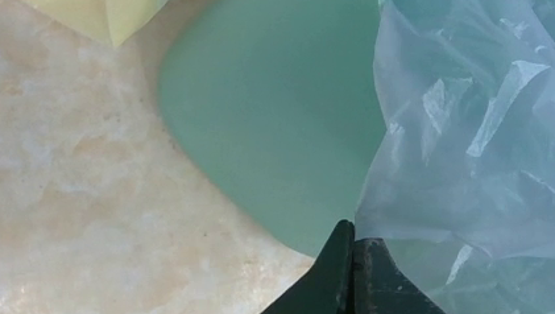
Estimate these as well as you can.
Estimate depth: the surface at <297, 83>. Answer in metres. Somewhere near 0.21 m.
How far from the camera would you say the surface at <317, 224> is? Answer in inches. Depth: 12 in.
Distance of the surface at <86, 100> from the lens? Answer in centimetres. Approximately 35 cm.
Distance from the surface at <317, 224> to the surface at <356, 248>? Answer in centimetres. Just about 17 cm.
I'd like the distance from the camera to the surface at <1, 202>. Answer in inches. Close to 13 in.
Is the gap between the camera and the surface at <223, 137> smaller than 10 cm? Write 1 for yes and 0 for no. 0
